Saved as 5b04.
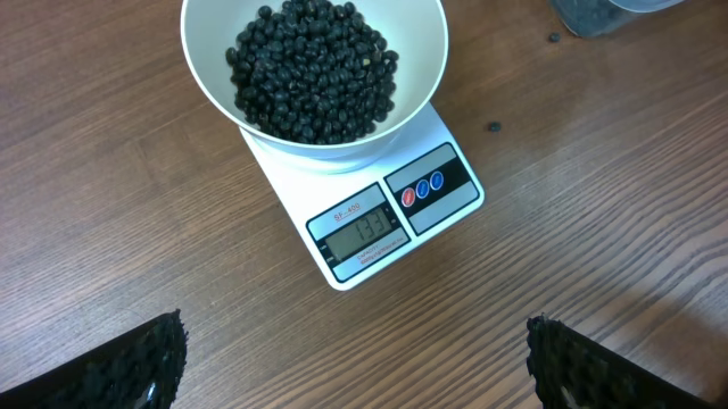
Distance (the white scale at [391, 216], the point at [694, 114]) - 351 mm.
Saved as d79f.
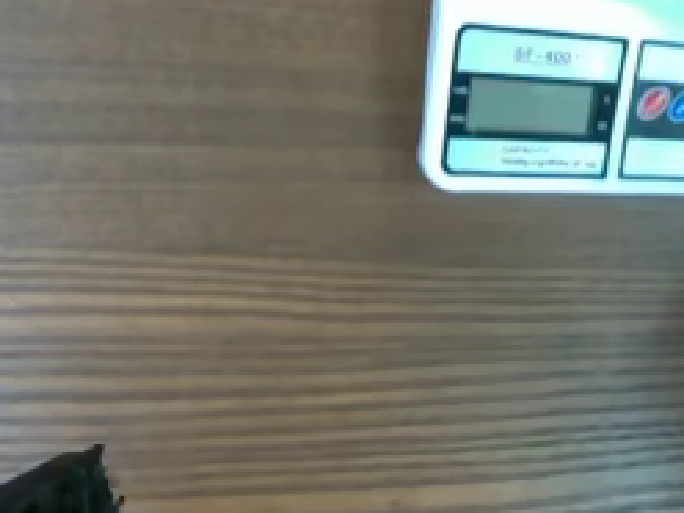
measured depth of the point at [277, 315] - 348 mm.
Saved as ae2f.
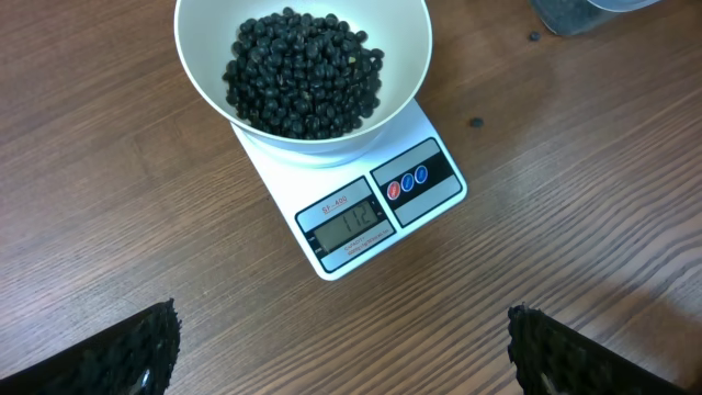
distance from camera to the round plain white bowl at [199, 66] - 232 mm.
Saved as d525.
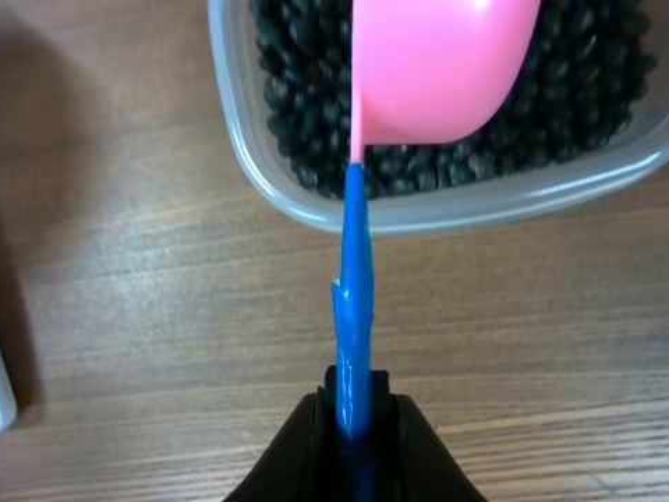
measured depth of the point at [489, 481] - 215 mm.
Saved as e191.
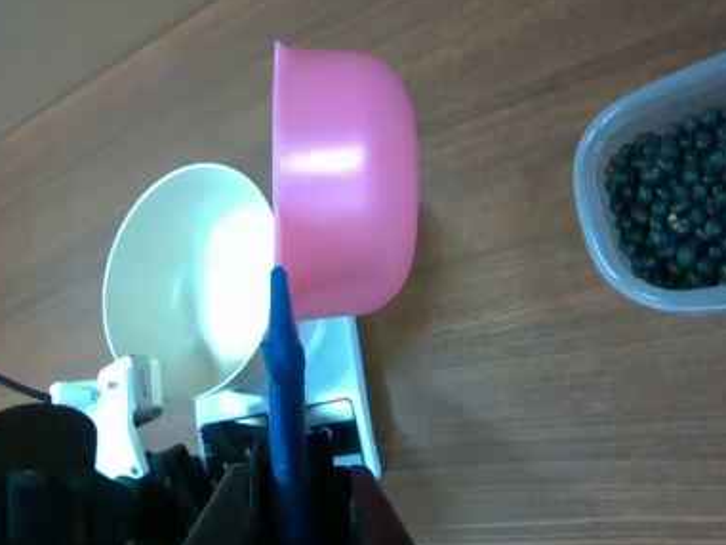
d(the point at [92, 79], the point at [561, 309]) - 582 mm.
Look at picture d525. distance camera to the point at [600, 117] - 159 mm.
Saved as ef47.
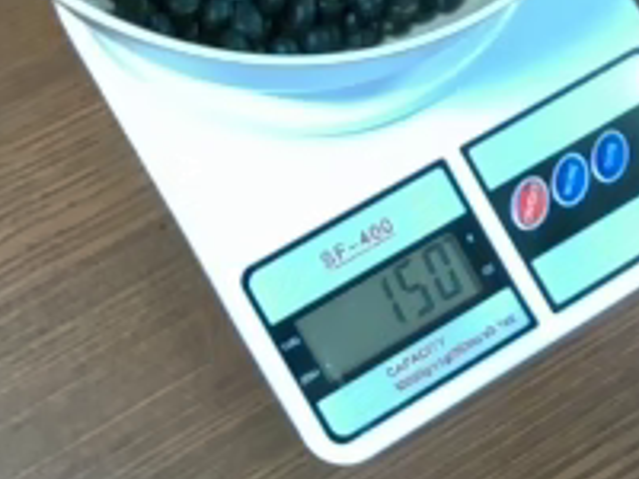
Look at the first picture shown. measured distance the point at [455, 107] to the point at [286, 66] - 164 mm.
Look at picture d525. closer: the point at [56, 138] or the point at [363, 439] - The point at [363, 439].
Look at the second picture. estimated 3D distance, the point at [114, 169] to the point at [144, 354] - 67 mm.
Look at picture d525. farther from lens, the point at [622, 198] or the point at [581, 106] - The point at [622, 198].
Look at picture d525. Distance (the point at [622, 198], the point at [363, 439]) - 184 mm.
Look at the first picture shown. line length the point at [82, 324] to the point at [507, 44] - 446 mm.
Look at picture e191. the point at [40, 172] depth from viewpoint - 709 mm.
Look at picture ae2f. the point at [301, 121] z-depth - 270 mm.
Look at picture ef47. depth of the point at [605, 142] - 302 mm.
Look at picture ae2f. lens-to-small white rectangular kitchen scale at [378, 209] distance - 299 mm.
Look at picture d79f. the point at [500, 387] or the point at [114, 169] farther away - The point at [500, 387].
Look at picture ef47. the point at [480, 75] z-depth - 301 mm.
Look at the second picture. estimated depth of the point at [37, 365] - 338 mm.
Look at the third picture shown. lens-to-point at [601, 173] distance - 356 mm.
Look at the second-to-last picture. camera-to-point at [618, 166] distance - 348 mm.
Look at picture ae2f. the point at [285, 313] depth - 290 mm.
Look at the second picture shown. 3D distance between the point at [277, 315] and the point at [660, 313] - 164 mm.
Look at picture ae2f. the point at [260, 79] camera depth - 266 mm.
